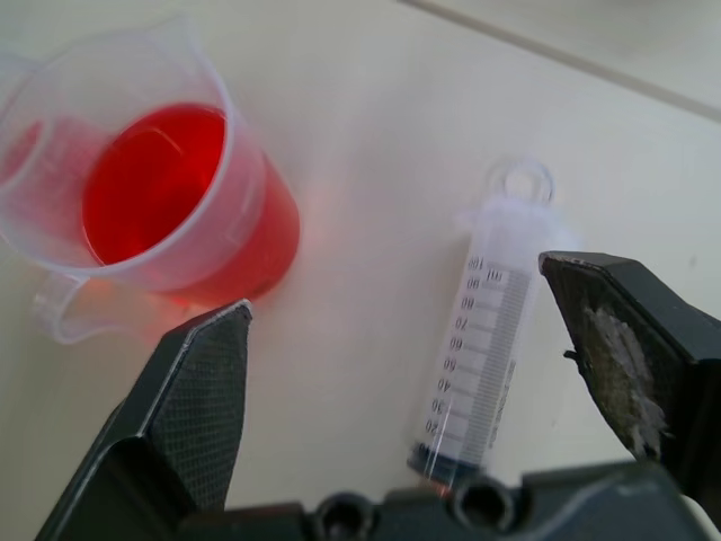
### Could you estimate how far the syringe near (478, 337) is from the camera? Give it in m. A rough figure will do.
0.18 m.

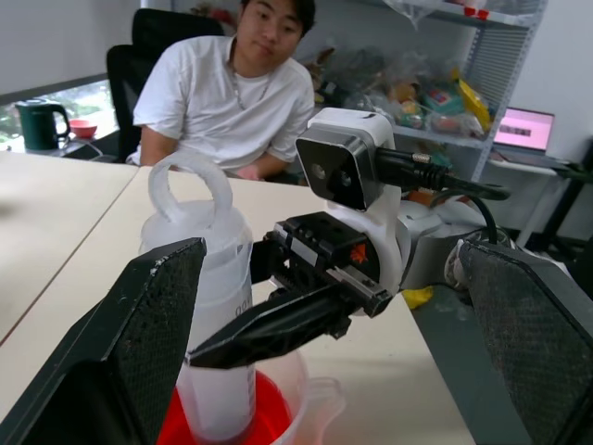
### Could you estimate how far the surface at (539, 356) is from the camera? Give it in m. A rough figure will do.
0.07 m.

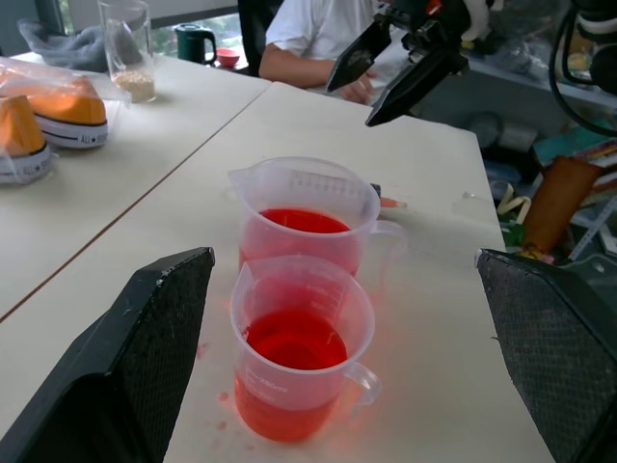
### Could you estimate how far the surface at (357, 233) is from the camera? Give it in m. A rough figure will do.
0.23 m.

